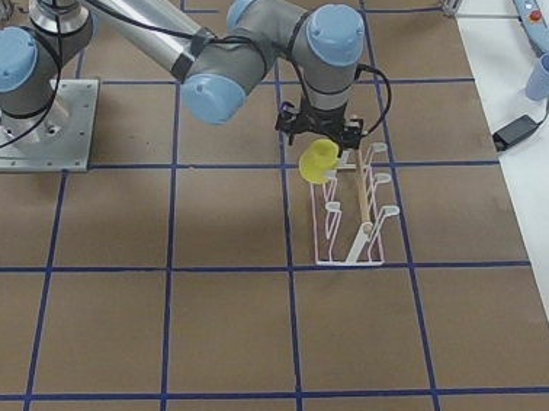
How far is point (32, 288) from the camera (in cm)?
104.4
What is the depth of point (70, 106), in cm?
122.4
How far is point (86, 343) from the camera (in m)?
0.994
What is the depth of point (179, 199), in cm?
114.1
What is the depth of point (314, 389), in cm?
95.0
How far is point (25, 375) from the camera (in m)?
0.964
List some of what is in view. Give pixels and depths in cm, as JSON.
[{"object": "black power adapter", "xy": [520, 127], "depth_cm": 129.6}]
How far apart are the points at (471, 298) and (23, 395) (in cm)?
84.6
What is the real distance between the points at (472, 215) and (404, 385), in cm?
39.0
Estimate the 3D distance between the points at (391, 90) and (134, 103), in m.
0.614
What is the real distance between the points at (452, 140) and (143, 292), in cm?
76.1
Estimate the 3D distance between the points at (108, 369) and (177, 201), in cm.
36.4
